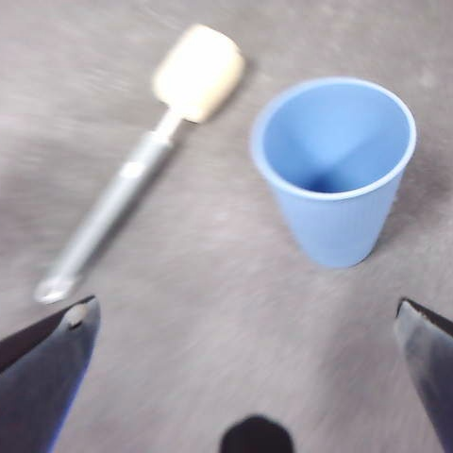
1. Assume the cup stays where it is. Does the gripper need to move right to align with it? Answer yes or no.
Yes
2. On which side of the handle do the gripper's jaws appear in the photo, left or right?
Right
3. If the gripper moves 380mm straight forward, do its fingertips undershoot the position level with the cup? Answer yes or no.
No
